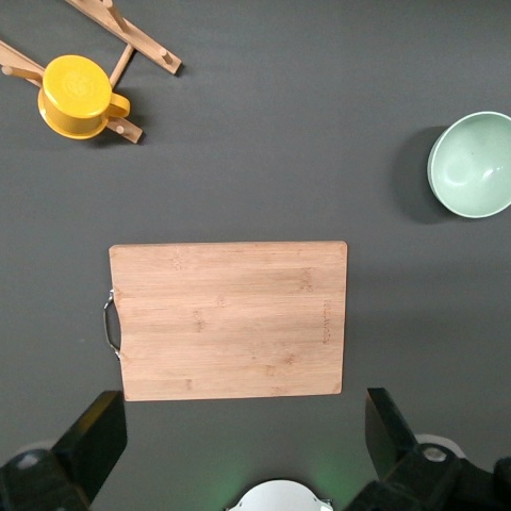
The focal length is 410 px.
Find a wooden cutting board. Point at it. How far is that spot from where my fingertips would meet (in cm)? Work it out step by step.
Where the fingertips would meet: at (246, 416), depth ≈ 16.4 cm
Wooden cutting board: at (225, 319), depth ≈ 60.3 cm
Forward = object depth - fingertip depth = 60.3 - 16.4 = 43.9 cm
Right of the fingertips ≈ -5.9 cm
Down from the fingertips ≈ 2.5 cm
Distance = √(forward² + right² + down²) = √(43.9² + (-5.9)² + 2.5²) = 44.4 cm
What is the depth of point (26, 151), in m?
0.54
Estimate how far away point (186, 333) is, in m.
0.60
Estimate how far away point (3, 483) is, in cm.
9.7
